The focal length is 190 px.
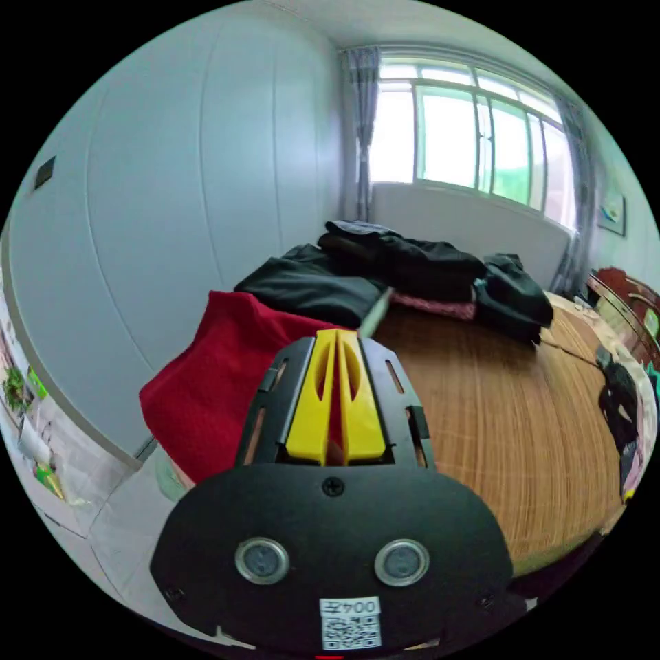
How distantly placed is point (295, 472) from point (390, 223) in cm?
293.8

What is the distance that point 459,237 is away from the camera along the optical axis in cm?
201.0

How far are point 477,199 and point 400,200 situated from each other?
3.432 feet

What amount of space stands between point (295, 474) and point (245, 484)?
0.016 meters

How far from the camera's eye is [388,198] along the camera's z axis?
2.225m

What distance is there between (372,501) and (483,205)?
300.6 cm

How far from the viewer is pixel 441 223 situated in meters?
2.050

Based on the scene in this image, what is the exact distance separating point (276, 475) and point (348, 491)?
2.2 cm

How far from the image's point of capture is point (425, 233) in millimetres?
2203

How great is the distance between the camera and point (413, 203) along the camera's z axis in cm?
210.4

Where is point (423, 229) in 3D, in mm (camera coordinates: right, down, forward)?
(1203, -1416, 2204)

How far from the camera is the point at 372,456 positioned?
61mm

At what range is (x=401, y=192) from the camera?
6.926 ft

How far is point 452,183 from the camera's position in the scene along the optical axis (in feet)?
5.670

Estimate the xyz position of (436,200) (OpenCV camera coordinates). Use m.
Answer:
(1.338, -1.757, 1.939)

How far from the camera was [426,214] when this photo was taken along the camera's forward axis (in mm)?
2089

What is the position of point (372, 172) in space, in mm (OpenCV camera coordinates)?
(568, -2318, 2149)

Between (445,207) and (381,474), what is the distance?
2.906 metres
